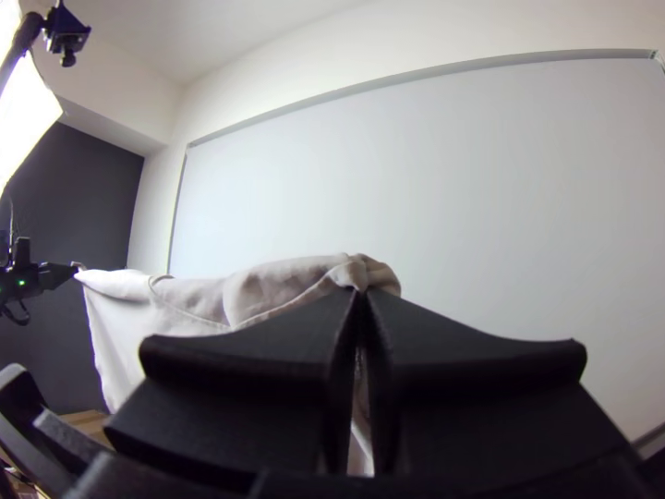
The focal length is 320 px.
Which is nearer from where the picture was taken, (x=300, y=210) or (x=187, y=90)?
(x=300, y=210)

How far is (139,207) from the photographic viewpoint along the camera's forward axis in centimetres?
152.2

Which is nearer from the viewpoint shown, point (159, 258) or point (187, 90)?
point (159, 258)

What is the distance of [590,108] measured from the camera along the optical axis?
51.4cm

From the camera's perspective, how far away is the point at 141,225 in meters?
1.448

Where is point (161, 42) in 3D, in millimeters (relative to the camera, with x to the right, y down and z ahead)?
(-916, -1006, 1192)

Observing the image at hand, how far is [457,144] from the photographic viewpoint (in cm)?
69.1

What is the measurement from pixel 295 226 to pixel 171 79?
1342 millimetres

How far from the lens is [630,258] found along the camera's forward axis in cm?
44.1

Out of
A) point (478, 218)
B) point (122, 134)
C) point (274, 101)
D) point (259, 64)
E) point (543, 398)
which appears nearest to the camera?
point (543, 398)

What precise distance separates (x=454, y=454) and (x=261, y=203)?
3.250 ft

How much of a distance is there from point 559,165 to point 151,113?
1.843 meters

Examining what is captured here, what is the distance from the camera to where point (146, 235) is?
1.399m

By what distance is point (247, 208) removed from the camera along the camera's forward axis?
1008mm

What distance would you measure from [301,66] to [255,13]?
394 millimetres

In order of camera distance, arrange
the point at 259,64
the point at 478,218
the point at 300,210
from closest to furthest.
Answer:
the point at 478,218, the point at 300,210, the point at 259,64

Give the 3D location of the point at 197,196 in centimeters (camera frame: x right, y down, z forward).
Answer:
(-54.5, -19.8, 117.9)

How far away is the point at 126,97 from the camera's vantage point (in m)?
1.314

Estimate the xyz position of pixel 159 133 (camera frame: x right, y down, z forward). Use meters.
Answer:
(-0.964, -0.596, 1.467)

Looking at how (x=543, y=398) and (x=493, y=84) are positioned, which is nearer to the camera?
(x=543, y=398)

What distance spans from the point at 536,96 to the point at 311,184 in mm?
657

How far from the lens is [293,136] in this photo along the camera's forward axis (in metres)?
0.968

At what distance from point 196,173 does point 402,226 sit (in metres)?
0.925
